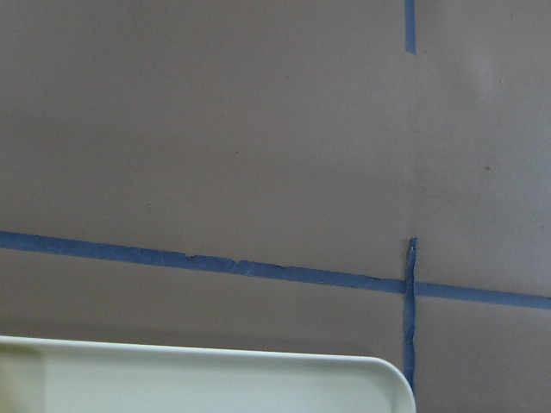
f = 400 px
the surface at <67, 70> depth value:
27.0 centimetres
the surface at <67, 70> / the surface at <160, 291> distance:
16.2 centimetres
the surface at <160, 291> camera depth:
25.3 centimetres
